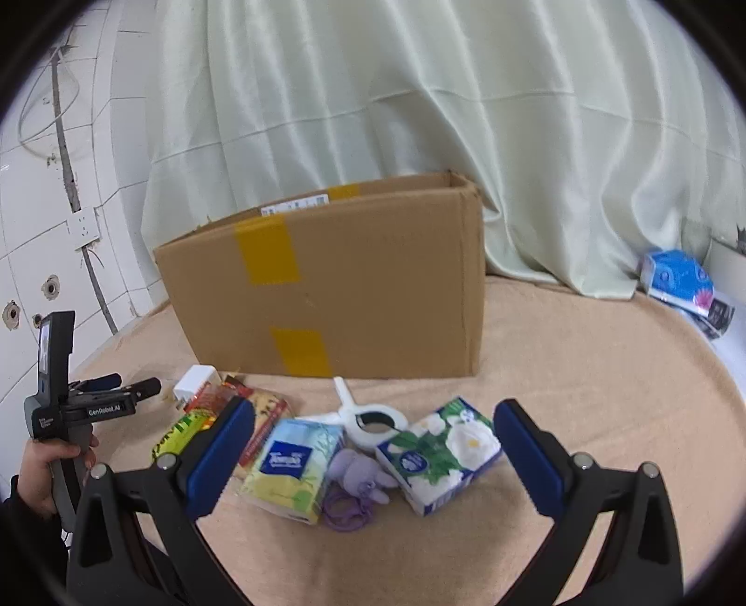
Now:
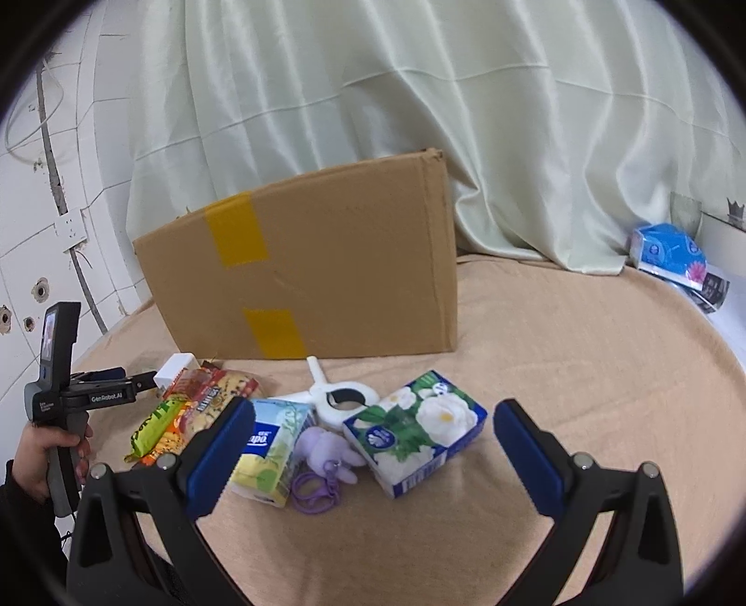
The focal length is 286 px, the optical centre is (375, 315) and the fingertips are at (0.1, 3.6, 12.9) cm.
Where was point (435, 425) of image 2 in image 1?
[463, 451]
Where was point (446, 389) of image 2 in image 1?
[472, 416]
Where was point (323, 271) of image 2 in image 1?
[355, 296]
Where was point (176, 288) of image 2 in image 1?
[198, 300]
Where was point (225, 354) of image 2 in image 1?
[247, 368]
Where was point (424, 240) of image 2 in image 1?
[457, 273]
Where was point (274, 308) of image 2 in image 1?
[303, 329]
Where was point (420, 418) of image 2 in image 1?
[449, 444]
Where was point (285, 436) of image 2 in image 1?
[318, 458]
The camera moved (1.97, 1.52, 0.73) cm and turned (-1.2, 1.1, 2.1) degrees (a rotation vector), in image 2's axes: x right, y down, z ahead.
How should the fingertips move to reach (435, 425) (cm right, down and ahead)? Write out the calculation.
Same point in image 1: (463, 451)
Lens distortion: too large to triangulate
Depth ≈ 14.9 cm
Right of the camera ≈ 3.4 cm
Down from the camera ≈ 6.1 cm
Offset = (right, down, depth) - fingertips = (3.4, 6.1, 14.9) - (0.1, 3.6, 12.9) = (3.3, 2.5, 2.0) cm
Between the fingers? no
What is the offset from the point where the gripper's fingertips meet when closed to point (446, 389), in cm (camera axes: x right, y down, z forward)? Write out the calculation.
Same point in image 1: (472, 416)
Lens distortion: too large to triangulate
Depth ≈ 17.0 cm
Right of the camera ≈ 4.4 cm
Down from the camera ≈ 4.6 cm
Offset = (right, down, depth) - fingertips = (4.4, 4.6, 17.0) - (0.1, 3.6, 12.9) = (4.3, 1.0, 4.1) cm
Between the fingers? no
